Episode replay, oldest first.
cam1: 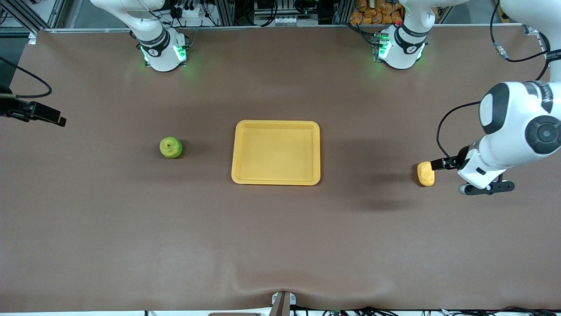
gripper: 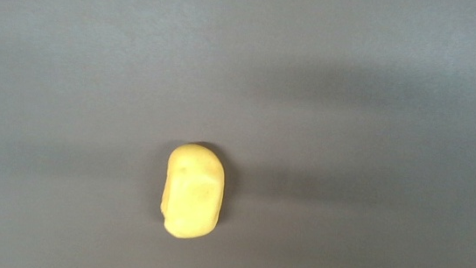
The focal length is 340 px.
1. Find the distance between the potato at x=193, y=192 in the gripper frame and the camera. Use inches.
About 12 inches from the camera.
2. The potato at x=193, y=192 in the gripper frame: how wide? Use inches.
Roughly 2 inches.
